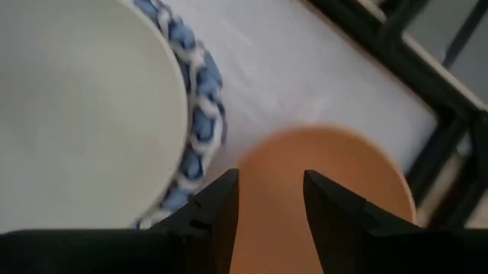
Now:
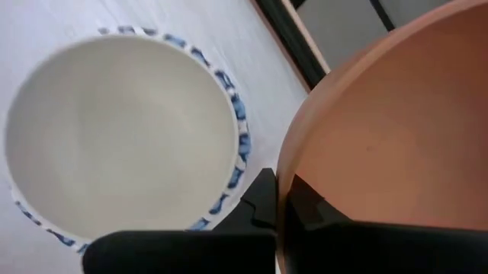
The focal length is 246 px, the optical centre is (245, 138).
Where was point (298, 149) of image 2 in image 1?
moved
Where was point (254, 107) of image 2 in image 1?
[235, 29]
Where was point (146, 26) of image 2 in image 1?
out of view
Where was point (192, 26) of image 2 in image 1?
out of view
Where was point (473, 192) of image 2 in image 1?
out of view
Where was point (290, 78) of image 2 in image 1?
out of view
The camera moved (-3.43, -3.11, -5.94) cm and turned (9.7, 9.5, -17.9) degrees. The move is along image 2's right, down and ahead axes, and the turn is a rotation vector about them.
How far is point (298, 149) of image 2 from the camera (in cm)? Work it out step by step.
Match in image 1: it moved, so can't triangulate
Estimated depth ≈ 8.6 cm
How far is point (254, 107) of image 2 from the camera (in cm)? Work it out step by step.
Match in image 1: (235, 29)
Lens distortion: small
Without the rotation = (235, 29) rotated by (-9.7, -9.5, 17.9) degrees = (222, 70)
Shift in y = 70 − 107 = -37 px
Pixels from centre = 70 − 138 = -68 px
Depth = (focal length × move down − pixels from centre × move ahead) ÷ shift = (246 × (-3.11) − (-68) × (-5.94)) ÷ (-37) = (-765.06 − 403.92) ÷ (-37) = -1168.98 ÷ (-37) = 31.6 cm
